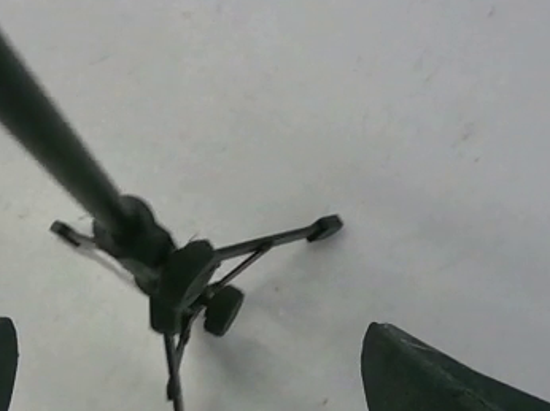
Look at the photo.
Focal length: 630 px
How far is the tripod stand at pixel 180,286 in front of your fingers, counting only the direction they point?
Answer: Roughly 33 millimeters
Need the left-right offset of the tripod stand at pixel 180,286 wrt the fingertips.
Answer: 3 millimeters left
